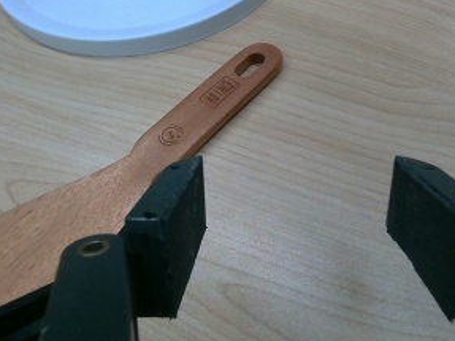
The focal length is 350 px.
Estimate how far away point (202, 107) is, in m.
0.170
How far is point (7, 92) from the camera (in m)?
0.193
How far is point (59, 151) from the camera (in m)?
0.172
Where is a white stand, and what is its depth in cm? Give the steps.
Pixel: (94, 11)
Opposite edges: (7, 11), (251, 11)
Apparent size = 251 − 7 = 244 px
Physical size ≈ 15.2 cm
Depth = focal length × physical size / apparent size = 350 × 15.2 / 244 = 21.8 cm
